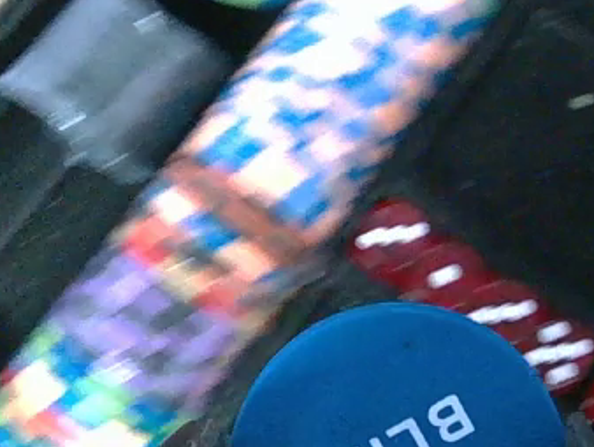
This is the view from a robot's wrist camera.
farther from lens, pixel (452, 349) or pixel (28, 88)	pixel (28, 88)
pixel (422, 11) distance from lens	0.151 metres
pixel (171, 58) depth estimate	0.160 metres
